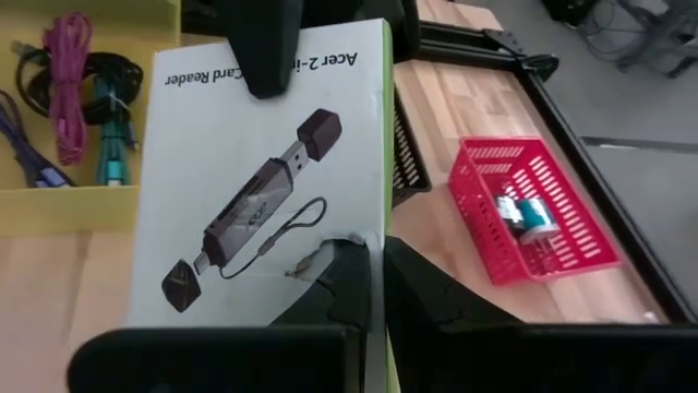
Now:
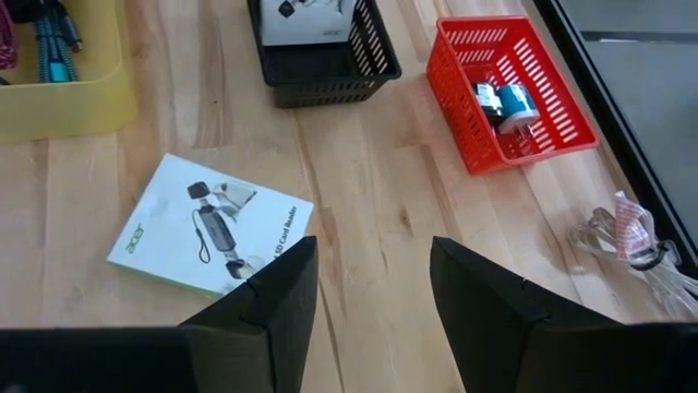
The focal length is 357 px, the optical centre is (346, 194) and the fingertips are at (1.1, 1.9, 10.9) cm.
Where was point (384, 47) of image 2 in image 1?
[416, 162]
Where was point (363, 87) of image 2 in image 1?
[394, 198]
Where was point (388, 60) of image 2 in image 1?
[420, 175]
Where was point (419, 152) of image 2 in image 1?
[444, 261]
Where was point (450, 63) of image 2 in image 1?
[473, 177]
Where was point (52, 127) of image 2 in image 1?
[99, 222]
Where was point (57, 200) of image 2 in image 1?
[88, 293]
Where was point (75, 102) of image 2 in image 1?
[123, 203]
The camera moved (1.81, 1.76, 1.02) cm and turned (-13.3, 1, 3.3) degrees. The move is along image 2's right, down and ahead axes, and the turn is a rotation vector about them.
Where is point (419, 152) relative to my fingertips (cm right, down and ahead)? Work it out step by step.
In image 1: (444, 261)
Lens distortion: small
Without the rotation = (444, 261) rotated by (13.3, -1, -3.3) degrees = (437, 172)
Disparity in y = 172 - 152 = 20 px
Pixels from centre = 172 - 194 = -22 px
Depth = (focal length · move down - pixels from centre · move ahead) / disparity = (357 · 1.76 - (-22) · 1.02) / 20 = (628.32 - (-22.44)) / 20 = 650.76 / 20 = 32.5 cm
Right of the camera = (x - centre x) · depth / focal length = (419 - 346) · 32.5 / 357 = 6.6 cm
Down from the camera = (y - centre y) · depth / focal length = (152 - 194) · 32.5 / 357 = -3.8 cm
From the fingertips = (right, down, depth) - fingertips = (6.6, -3.8, 32.5) - (1.1, 1.9, 10.9) = (5.5, -5.7, 21.6) cm
Would closing now pinch that exact spot? no
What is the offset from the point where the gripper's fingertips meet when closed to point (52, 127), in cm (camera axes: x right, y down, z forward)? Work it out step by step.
In image 1: (99, 222)
Lens distortion: small
Without the rotation = (99, 222) rotated by (13.3, -1, -3.3) degrees = (88, 153)
Disparity in x = 88 - 52 = 36 px
Pixels from centre = 88 - 346 = -258 px
Depth = (focal length · move right - pixels from centre · move ahead) / disparity = (357 · 1.81 - (-258) · 1.02) / 36 = (646.17 - (-263.16)) / 36 = 909.33 / 36 = 25.3 cm
Right of the camera ≈ -21.2 cm
Down from the camera ≈ -4.8 cm
From the fingertips = (right, down, depth) - fingertips = (-21.2, -4.8, 25.3) - (1.1, 1.9, 10.9) = (-22.3, -6.7, 14.4) cm
Would closing now pinch that exact spot? no
